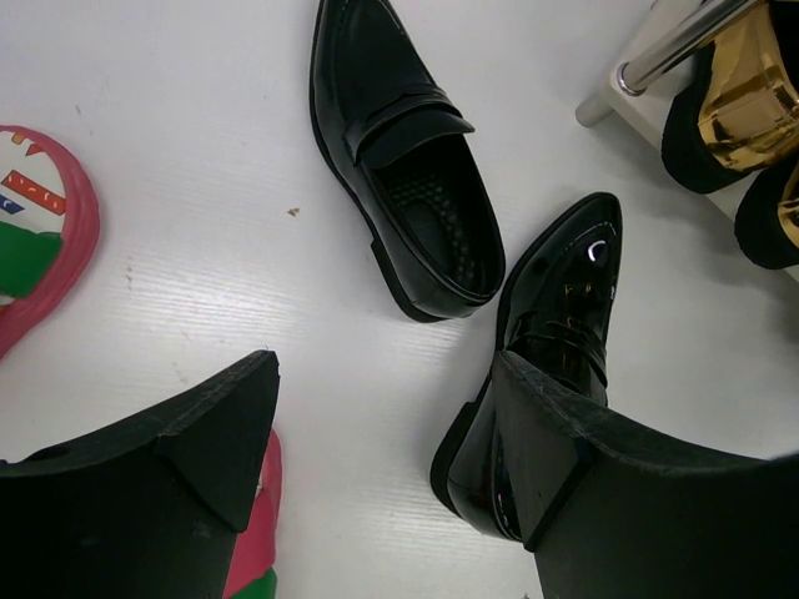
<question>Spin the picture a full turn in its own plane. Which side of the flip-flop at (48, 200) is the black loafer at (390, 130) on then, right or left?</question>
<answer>right</answer>
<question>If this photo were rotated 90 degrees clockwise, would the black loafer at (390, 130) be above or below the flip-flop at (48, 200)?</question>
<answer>below</answer>
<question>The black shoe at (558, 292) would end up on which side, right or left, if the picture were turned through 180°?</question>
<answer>left</answer>
